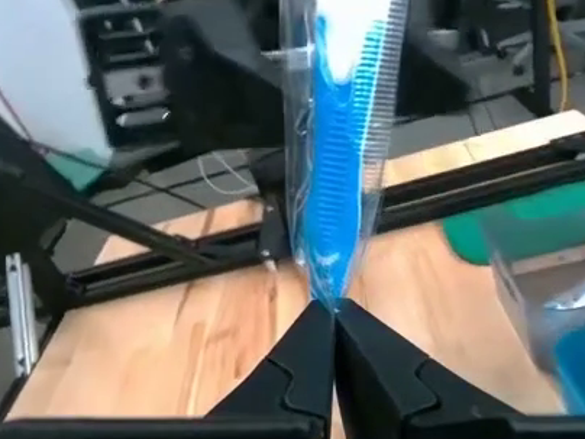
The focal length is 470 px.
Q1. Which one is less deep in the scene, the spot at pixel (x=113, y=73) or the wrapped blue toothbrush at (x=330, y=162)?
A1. wrapped blue toothbrush at (x=330, y=162)

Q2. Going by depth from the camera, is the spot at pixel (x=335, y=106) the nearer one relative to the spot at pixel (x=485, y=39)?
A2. yes

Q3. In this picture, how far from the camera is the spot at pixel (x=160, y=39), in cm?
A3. 18.0

